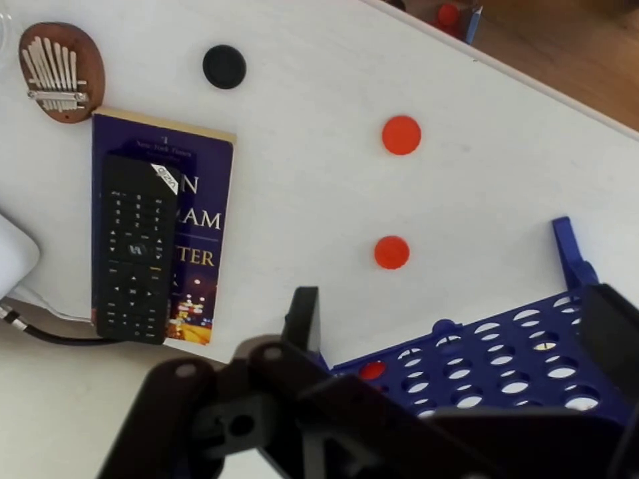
Which sits in front relative to the camera, the book at [205, 173] or pixel [363, 337]?
A) pixel [363, 337]
B) the book at [205, 173]
B
Which sits in front relative to the camera, pixel [69, 116] or pixel [341, 313]?
A) pixel [341, 313]
B) pixel [69, 116]
B
Which sits in front relative to the camera, pixel [180, 420] or pixel [477, 185]?
A) pixel [477, 185]
B) pixel [180, 420]
B
